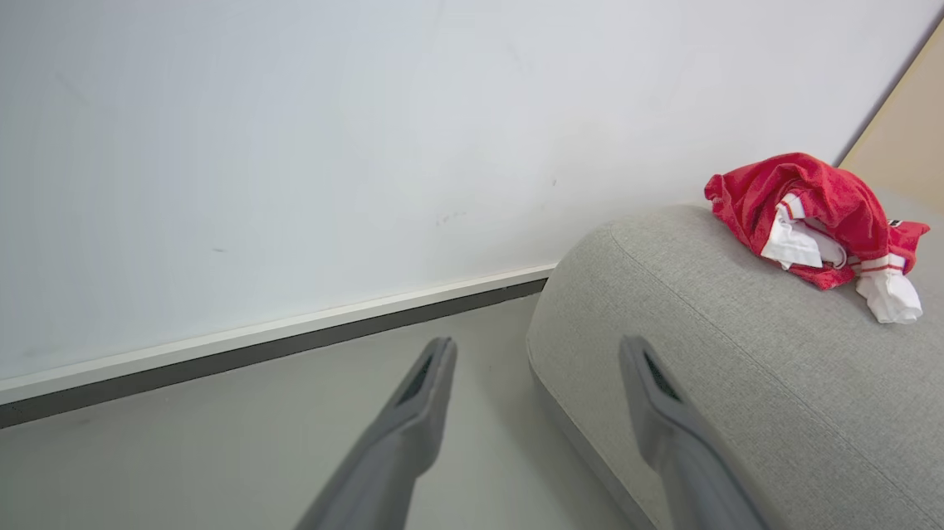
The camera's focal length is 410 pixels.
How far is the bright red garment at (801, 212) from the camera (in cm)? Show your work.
Real span ≈ 19.8 cm
Endpoints: (728, 173), (910, 270)
Apparent span = √((910 − 728)² + (270 − 173)²) = 206 px
Depth = focal length × real span / apparent span = 410 × 19.8 / 206 = 39.4 cm
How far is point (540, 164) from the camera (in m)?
0.62
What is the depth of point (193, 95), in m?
0.34
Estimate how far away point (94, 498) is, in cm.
39.7
